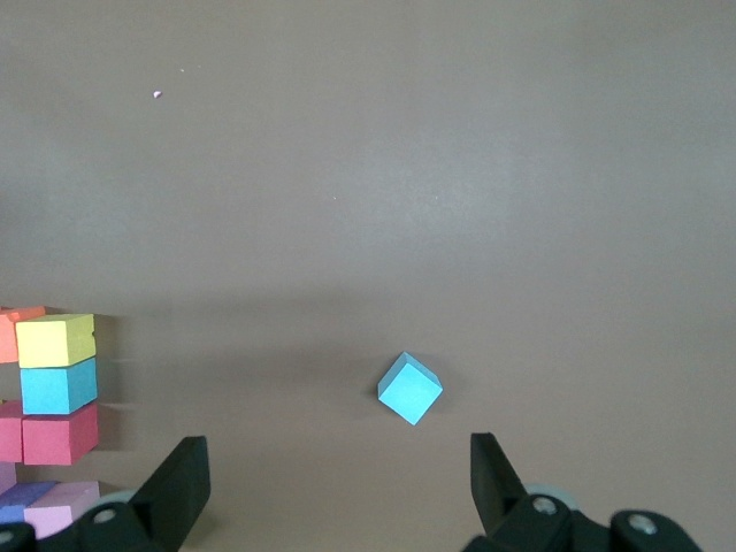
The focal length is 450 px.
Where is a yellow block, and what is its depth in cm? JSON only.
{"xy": [54, 339], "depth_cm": 55.3}
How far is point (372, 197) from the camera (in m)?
0.600
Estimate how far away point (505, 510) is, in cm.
11.5
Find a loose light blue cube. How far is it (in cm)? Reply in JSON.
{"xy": [409, 389], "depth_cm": 56.3}
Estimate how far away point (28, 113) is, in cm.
58.7
